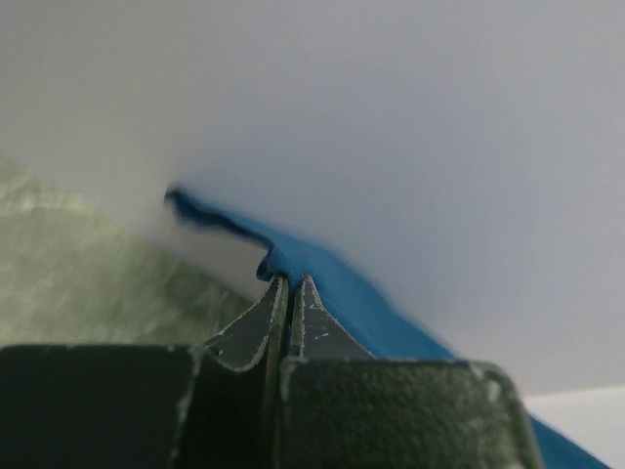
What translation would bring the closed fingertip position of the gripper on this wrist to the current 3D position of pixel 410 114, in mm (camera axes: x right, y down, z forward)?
(101, -134, 215)

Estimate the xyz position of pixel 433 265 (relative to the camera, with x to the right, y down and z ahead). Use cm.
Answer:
(17.0, 3.9, 53.3)

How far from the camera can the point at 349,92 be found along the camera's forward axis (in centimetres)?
35.7

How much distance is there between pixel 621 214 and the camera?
1.379ft

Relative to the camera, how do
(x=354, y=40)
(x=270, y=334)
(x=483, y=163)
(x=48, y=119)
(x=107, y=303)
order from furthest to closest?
(x=107, y=303)
(x=48, y=119)
(x=483, y=163)
(x=354, y=40)
(x=270, y=334)

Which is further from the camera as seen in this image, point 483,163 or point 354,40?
point 483,163

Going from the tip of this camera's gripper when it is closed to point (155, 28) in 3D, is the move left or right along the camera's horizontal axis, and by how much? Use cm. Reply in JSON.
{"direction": "left", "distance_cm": 13.2}

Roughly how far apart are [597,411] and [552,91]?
0.754 meters

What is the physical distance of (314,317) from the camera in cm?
9.9

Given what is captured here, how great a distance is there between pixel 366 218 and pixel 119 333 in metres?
0.362

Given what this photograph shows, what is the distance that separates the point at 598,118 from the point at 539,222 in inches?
5.39

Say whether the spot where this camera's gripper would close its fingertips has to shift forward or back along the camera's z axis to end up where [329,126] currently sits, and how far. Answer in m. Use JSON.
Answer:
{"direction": "forward", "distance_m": 0.238}

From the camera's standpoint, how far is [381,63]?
0.331 meters

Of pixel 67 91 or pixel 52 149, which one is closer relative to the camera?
pixel 67 91

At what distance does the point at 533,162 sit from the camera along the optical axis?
386 mm

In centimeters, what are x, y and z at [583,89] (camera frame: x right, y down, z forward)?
(23.5, -12.7, 32.5)

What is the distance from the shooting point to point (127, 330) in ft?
1.698

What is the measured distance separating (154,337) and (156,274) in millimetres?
96

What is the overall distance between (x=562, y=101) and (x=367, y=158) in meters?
0.183

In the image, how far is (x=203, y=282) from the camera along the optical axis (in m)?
0.638

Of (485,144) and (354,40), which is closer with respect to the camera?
(354,40)

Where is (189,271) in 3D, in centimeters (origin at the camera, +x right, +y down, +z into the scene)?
(-19.8, 5.6, 62.5)

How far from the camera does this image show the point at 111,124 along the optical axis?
42.2 centimetres

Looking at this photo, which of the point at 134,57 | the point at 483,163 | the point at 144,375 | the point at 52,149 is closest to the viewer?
the point at 144,375

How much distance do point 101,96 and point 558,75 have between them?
17.17 inches

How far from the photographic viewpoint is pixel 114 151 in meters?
0.453

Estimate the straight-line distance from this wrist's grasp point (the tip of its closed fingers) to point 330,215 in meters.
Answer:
0.341
